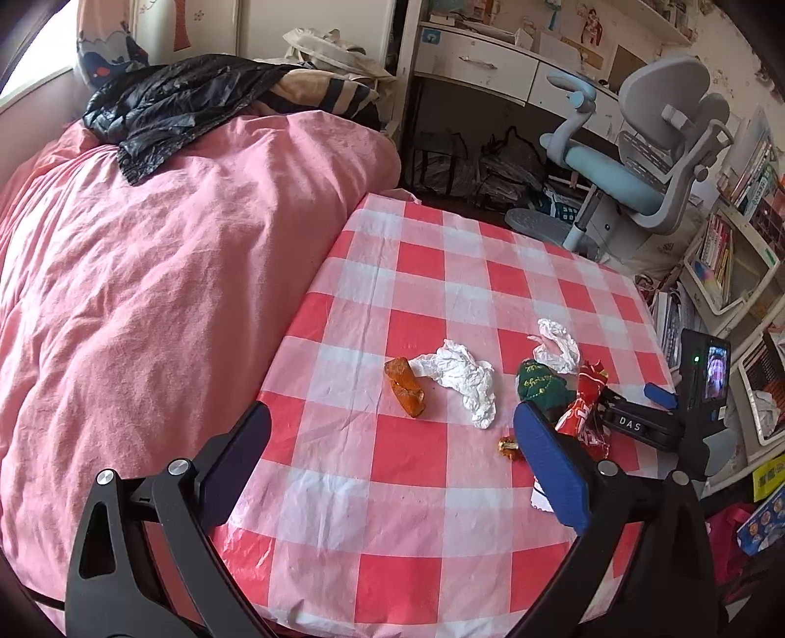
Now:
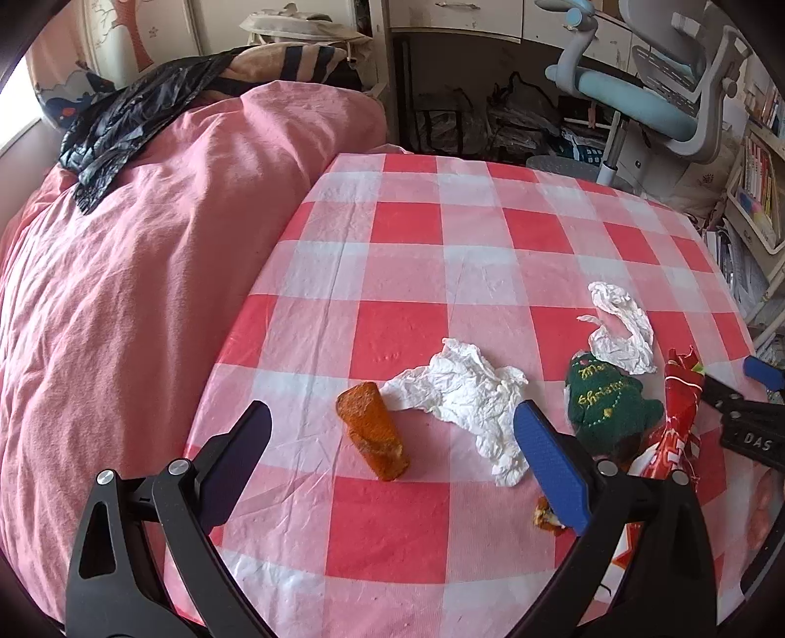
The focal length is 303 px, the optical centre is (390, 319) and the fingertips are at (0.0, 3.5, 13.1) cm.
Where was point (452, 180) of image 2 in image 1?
[453, 233]
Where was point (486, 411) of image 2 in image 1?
[470, 381]
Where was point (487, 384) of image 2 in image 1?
[471, 366]
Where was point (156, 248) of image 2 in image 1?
[238, 240]
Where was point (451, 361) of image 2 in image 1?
[450, 351]
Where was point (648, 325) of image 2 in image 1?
[577, 350]
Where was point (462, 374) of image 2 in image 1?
[456, 360]
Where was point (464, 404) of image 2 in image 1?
[457, 376]
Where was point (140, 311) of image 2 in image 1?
[227, 286]
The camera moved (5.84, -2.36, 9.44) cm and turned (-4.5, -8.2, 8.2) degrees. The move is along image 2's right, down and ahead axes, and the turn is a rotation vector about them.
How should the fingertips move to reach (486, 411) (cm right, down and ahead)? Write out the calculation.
In image 1: (470, 381)
Lens distortion: small
With the camera's turn undone = (470, 381) rotated by (4.5, 8.2, -8.2) degrees = (524, 344)
Shift in y = 344 - 411 = -67 px
Pixels from centre = 344 - 319 = 25 px
Depth = (focal length * move down - pixels from centre * move ahead) / shift = (303 * (-2.36) - 25 * 9.44) / (-67) = (-715.08 - 236) / (-67) = -951.08 / (-67) = 14.2 cm
Right of the camera ≈ 4.8 cm
Down from the camera ≈ 4.6 cm
From the fingertips = (right, down, depth) - fingertips = (4.8, 4.6, 14.2) - (0.0, 3.5, 13.1) = (4.8, 1.1, 1.1) cm
Between the fingers? maybe
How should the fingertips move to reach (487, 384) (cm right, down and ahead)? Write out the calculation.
In image 1: (471, 366)
Lens distortion: small
With the camera's turn undone = (471, 366) rotated by (4.5, 8.2, -8.2) degrees = (523, 328)
Shift in y = 328 - 384 = -56 px
Pixels from centre = 328 - 319 = 9 px
Depth = (focal length * move down - pixels from centre * move ahead) / shift = (303 * (-2.36) - 9 * 9.44) / (-56) = (-715.08 - 84.96) / (-56) = -800.04 / (-56) = 14.3 cm
Right of the camera ≈ 4.8 cm
Down from the camera ≈ 3.2 cm
From the fingertips = (right, down, depth) - fingertips = (4.8, 3.2, 14.3) - (0.0, 3.5, 13.1) = (4.8, -0.3, 1.2) cm
Between the fingers? maybe
